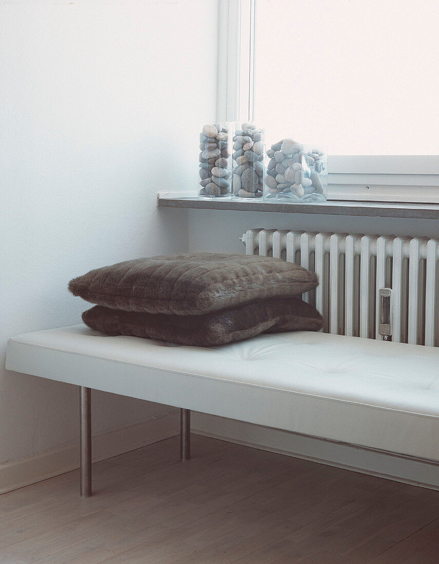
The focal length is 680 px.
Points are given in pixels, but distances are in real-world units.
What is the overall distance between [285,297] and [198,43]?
3.16 ft

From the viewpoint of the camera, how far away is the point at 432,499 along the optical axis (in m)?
1.74

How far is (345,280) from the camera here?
1867mm

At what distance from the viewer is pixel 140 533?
61.3 inches

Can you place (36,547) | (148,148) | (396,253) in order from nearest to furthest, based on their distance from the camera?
(36,547), (396,253), (148,148)

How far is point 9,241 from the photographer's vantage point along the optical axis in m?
1.74

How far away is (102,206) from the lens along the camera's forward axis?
6.48ft

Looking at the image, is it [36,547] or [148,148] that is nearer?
[36,547]

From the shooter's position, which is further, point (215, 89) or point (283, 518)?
point (215, 89)

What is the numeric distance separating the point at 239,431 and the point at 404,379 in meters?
0.96

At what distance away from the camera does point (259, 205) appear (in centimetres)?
193

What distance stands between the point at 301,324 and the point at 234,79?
93 centimetres

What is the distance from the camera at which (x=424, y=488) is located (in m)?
1.81

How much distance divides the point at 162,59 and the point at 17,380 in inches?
41.5

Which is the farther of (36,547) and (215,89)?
(215,89)

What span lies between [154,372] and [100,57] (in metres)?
0.97

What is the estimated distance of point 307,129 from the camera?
211 centimetres

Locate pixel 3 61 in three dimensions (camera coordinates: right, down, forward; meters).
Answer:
(-0.53, -0.54, 1.68)

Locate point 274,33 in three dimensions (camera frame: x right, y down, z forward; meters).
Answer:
(0.18, -0.79, 2.17)

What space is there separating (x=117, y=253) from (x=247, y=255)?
0.41 metres

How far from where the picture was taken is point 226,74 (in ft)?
7.45

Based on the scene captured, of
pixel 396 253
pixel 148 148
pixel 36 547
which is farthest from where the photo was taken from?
pixel 148 148

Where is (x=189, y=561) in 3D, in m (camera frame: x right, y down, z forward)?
(-0.06, 0.59, 1.43)
